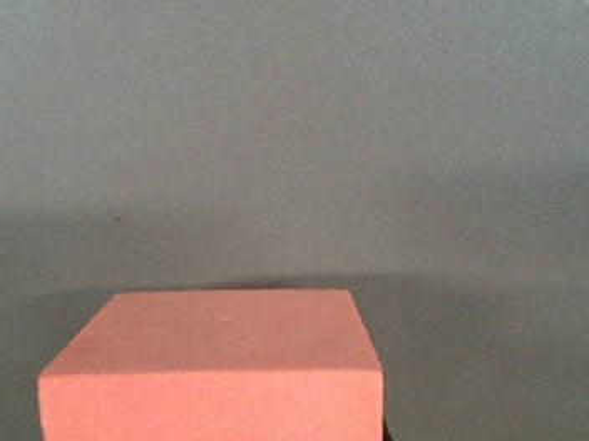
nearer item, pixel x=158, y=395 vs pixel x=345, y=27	pixel x=158, y=395
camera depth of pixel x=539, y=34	20.1 cm
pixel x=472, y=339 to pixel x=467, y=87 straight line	8.4 cm
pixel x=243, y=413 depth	11.6 cm
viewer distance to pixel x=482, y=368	22.2 cm
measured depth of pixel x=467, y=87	20.4 cm
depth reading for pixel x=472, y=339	22.0 cm
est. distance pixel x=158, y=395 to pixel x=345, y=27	13.1 cm
